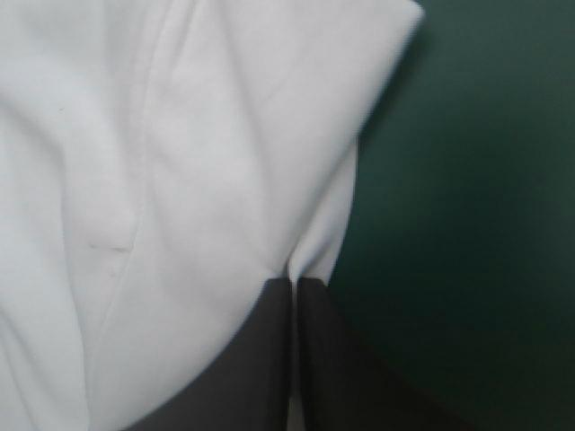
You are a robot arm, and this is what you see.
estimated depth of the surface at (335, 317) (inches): 3.8
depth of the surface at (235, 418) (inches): 2.4
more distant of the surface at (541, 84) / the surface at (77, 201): surface at (77, 201)
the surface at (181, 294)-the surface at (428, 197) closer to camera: surface at (428, 197)
